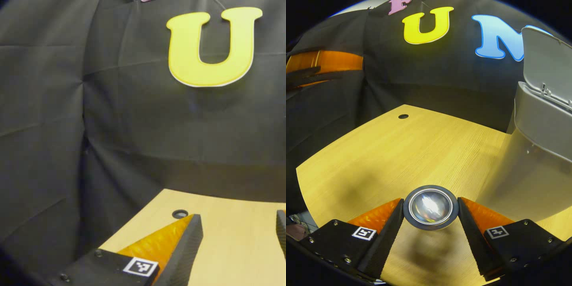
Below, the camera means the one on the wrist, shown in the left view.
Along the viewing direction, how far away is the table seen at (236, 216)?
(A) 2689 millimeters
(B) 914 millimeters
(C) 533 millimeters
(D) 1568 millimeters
C
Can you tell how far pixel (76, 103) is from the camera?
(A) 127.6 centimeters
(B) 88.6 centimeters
B
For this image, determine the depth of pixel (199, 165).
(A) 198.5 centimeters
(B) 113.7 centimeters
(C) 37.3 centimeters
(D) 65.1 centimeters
D
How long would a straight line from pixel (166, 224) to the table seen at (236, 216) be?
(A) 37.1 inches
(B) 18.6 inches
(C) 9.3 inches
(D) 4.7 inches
C
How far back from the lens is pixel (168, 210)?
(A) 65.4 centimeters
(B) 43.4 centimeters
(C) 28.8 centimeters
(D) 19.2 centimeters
A
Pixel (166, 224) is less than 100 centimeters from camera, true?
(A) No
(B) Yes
B
